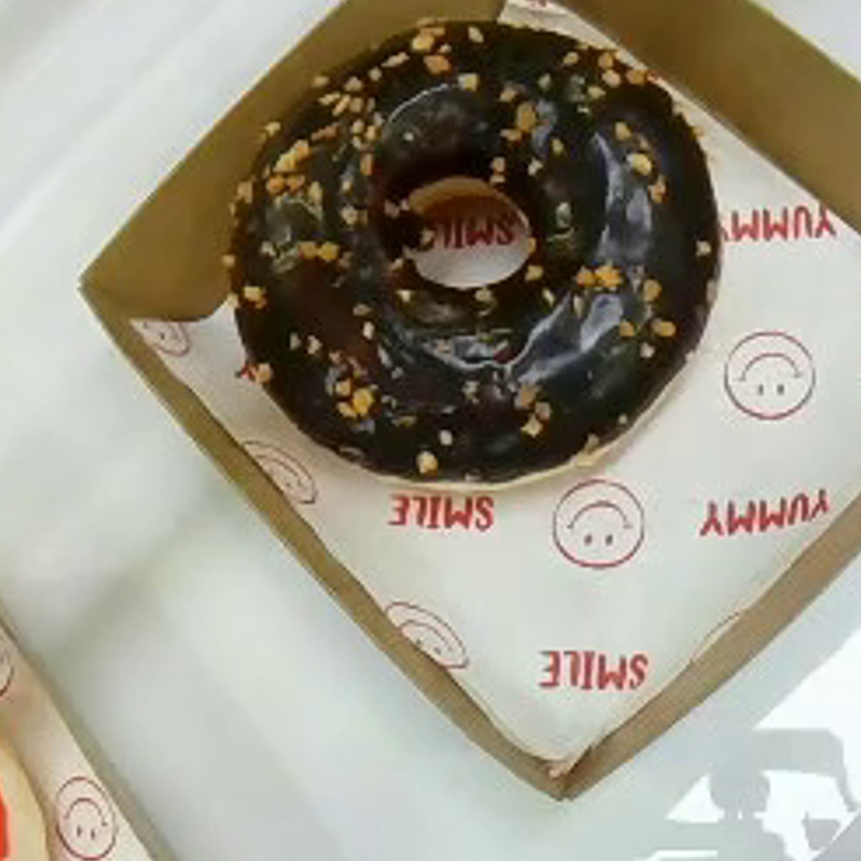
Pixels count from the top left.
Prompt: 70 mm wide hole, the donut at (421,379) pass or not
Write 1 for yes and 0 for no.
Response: 0

